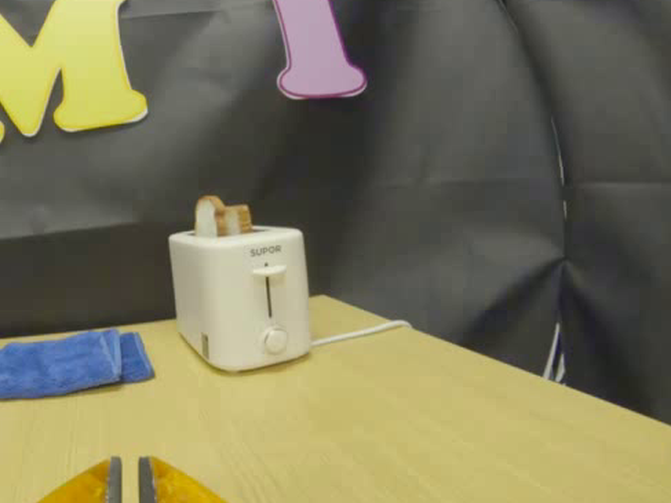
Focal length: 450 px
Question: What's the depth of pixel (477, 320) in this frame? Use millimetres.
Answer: 859

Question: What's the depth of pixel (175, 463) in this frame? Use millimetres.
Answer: 288

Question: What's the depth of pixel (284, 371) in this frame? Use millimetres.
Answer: 494

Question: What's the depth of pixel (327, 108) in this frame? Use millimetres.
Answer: 758

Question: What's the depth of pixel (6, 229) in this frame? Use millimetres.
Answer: 586

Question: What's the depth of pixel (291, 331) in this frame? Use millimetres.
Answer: 516

